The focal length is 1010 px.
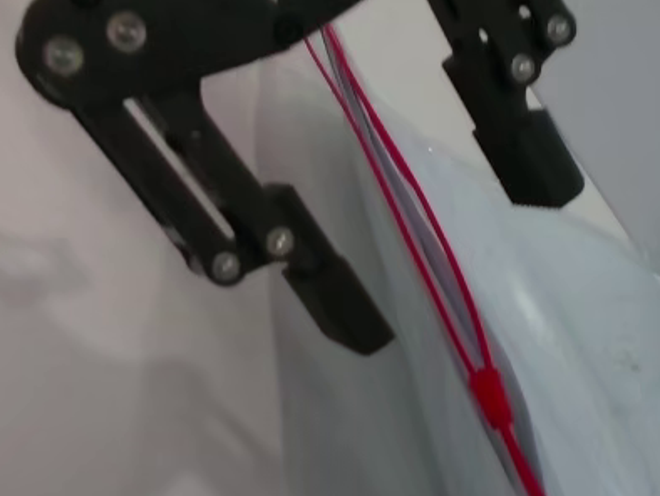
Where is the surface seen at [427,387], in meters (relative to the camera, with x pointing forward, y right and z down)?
(0.339, 0.033, 0.047)

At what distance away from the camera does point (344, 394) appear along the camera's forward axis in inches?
12.79

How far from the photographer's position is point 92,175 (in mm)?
321

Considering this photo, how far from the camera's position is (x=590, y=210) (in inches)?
17.90

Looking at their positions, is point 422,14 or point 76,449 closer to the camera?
point 76,449

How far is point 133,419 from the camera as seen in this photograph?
11.18 inches

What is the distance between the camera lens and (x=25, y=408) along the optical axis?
0.271 m

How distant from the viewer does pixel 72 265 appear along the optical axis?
0.300 m

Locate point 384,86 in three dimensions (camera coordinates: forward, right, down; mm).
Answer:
(420, 23, -67)

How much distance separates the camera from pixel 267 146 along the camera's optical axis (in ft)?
1.204

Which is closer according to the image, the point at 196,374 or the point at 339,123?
the point at 196,374

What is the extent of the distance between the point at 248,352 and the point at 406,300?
66 millimetres

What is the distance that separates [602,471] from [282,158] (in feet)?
0.533

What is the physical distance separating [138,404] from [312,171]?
121 millimetres

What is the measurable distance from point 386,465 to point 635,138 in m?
0.209

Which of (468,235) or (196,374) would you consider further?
(468,235)

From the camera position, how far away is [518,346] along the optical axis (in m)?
0.378
